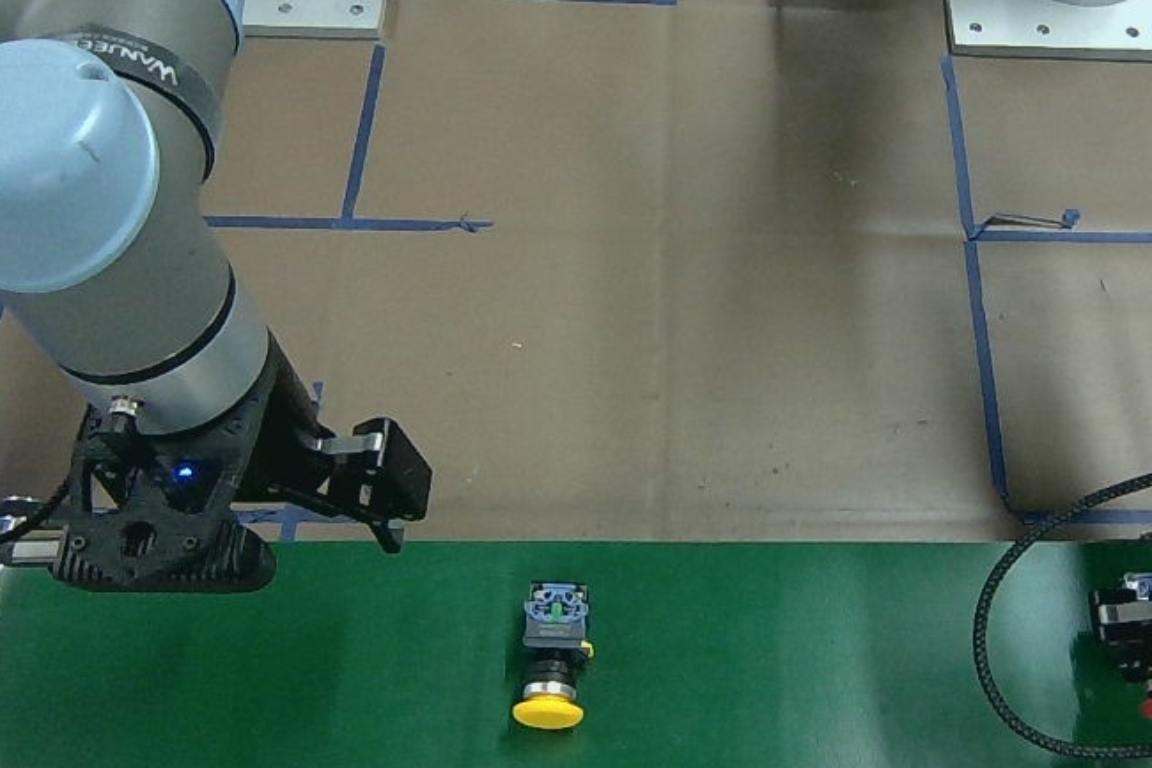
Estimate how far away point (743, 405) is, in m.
0.900
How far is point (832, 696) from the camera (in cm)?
73.3
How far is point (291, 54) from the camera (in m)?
1.044
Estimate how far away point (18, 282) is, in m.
0.422
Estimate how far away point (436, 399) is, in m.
0.895
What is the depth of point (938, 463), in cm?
88.4
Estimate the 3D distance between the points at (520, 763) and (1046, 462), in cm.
42.0
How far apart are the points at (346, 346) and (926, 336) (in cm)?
43.2
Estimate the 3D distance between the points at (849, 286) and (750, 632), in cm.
31.0
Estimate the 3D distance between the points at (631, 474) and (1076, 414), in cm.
32.8
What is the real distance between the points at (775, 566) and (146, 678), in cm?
37.4
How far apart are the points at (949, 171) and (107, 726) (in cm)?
71.0
